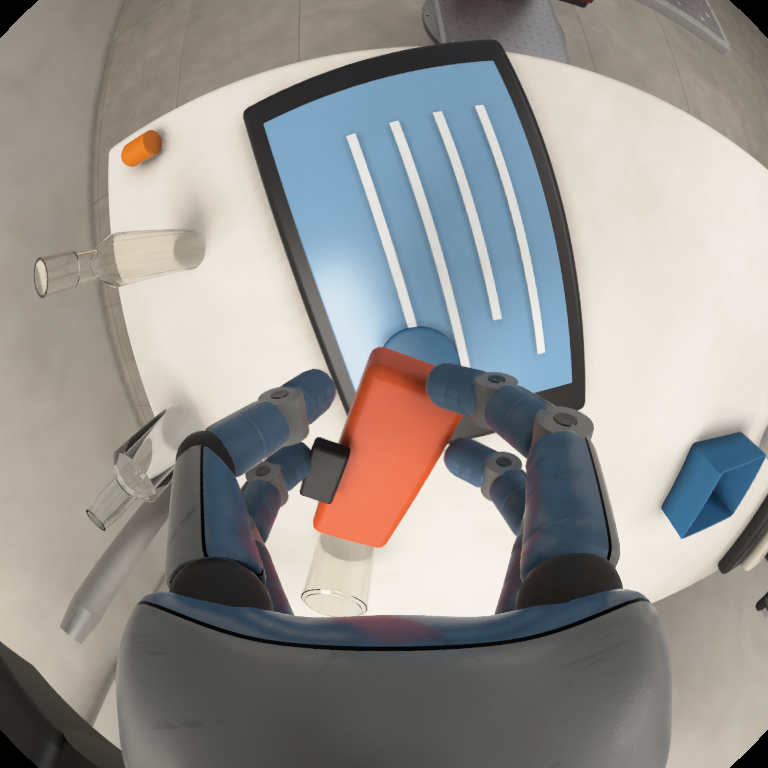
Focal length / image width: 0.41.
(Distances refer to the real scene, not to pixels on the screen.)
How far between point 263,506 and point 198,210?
15.06 inches

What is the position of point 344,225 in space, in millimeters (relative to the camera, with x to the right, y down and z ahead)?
(-40, -159, 284)

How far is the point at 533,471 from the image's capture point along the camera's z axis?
2.56 inches

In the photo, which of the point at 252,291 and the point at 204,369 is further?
the point at 204,369

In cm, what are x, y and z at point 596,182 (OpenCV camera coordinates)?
(25.1, -23.8, 25.2)

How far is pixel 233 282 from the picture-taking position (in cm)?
34.2

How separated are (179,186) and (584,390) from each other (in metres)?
0.59

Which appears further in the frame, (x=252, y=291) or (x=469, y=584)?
(x=469, y=584)

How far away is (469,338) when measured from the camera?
323mm

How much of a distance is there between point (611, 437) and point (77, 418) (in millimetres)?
2000

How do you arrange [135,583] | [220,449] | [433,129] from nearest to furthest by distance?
[220,449], [433,129], [135,583]

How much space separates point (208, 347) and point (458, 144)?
1.294ft

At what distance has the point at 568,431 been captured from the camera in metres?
0.07

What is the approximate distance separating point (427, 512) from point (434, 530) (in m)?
0.05

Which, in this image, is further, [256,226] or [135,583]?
[135,583]

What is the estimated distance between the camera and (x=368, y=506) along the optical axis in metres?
0.16

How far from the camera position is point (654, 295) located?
296 millimetres

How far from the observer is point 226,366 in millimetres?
392

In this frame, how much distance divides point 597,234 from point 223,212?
45.1 centimetres

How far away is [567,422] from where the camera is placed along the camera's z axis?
0.241ft

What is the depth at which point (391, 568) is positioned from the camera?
1.818ft

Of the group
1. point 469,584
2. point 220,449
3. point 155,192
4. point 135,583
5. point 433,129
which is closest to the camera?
point 220,449

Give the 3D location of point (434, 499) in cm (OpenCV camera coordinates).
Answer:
(7.9, 18.0, 46.0)
